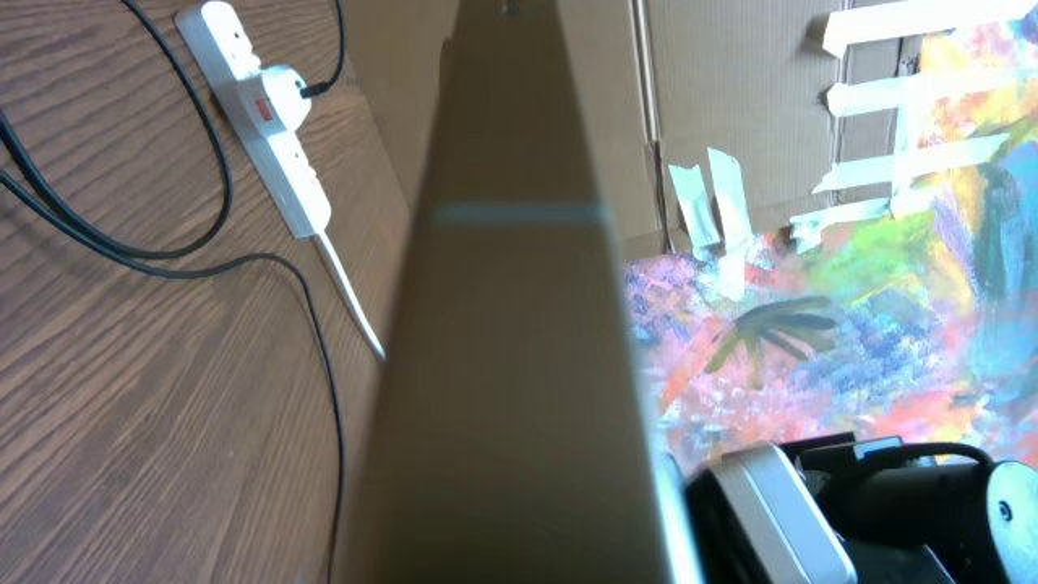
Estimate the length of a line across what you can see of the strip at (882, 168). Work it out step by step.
Actual span ≈ 31.7 cm
Edge pixels: (821, 180), (996, 148)
Span in the image = sqrt((996 - 821)^2 + (180 - 148)^2) = 178 px
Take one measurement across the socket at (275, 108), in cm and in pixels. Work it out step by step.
Actual span ≈ 6.2 cm
Edge pixels: (236, 130), (300, 95)
Span in the image = sqrt((300 - 236)^2 + (130 - 95)^2) = 73 px
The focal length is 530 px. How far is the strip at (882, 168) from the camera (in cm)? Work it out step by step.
Distance = focal length * actual span / span in the image = 530 * 31.7 / 178 = 94.4 cm
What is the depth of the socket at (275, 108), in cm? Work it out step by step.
Distance = focal length * actual span / span in the image = 530 * 6.2 / 73 = 45.0 cm
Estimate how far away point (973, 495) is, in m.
0.182
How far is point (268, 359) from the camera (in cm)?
42.5
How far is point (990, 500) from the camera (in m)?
0.178
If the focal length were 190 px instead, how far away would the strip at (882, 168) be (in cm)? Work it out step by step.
Distance = focal length * actual span / span in the image = 190 * 31.7 / 178 = 33.8 cm
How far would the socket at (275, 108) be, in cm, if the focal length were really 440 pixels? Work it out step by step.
Distance = focal length * actual span / span in the image = 440 * 6.2 / 73 = 37.4 cm
